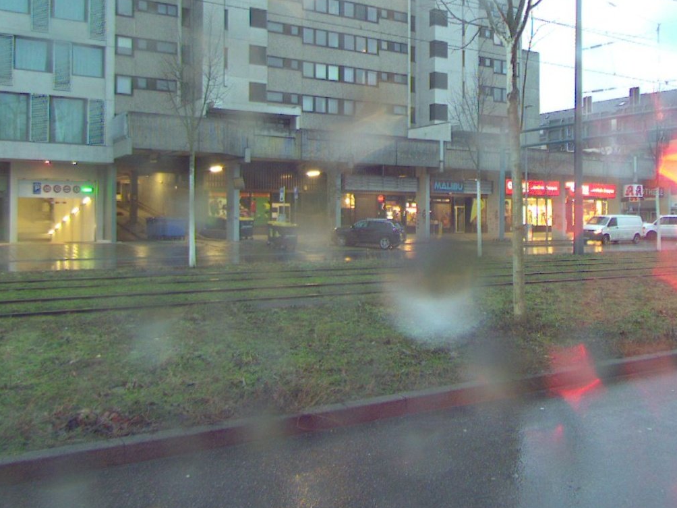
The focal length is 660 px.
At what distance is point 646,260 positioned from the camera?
714 inches

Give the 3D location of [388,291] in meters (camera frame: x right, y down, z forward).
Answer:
(0.77, 0.54, 10.30)

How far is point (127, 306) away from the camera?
8.77 meters

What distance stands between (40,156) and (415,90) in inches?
1398

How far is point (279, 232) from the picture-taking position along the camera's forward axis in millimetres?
34736

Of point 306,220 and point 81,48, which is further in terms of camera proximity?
point 306,220

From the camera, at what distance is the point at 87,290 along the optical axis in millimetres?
10136

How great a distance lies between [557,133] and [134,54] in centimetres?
3003

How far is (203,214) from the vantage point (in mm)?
44873

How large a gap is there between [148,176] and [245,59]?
44.1 ft

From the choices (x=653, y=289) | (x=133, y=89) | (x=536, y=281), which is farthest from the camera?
(x=133, y=89)

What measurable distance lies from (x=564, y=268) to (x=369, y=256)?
6216mm

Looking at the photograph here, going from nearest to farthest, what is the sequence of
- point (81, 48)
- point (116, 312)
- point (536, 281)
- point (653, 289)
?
point (116, 312)
point (653, 289)
point (536, 281)
point (81, 48)

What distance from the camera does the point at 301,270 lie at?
1424 centimetres

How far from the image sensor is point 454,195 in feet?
193

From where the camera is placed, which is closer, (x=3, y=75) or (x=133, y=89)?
(x=3, y=75)

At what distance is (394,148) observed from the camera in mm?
44160

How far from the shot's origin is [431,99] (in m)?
59.1

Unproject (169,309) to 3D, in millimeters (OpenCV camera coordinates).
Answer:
(-2116, 657, 8340)

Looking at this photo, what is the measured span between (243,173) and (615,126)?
950 inches

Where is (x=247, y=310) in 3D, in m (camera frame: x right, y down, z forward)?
(-1.13, 0.66, 8.22)

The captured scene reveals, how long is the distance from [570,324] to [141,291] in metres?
6.19

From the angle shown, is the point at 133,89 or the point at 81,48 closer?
the point at 81,48
